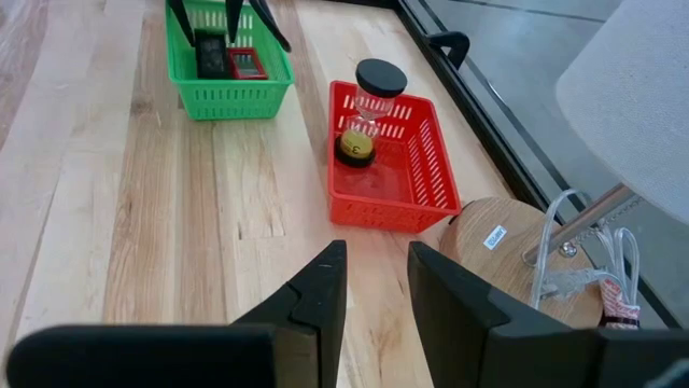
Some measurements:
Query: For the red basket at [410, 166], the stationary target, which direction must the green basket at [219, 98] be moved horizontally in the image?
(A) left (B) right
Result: B
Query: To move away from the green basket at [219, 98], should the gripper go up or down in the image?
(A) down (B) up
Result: A
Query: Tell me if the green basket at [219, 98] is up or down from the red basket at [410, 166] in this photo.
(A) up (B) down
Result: A
